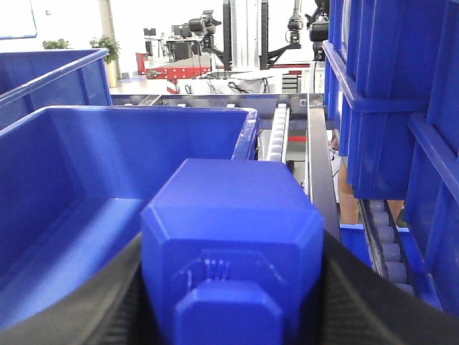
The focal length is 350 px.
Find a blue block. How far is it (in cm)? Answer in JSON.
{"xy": [226, 221], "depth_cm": 8.5}
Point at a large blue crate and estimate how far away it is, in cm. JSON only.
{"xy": [82, 168], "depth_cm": 61.7}
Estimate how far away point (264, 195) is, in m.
0.10
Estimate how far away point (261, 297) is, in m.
0.08
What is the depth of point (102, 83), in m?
1.01
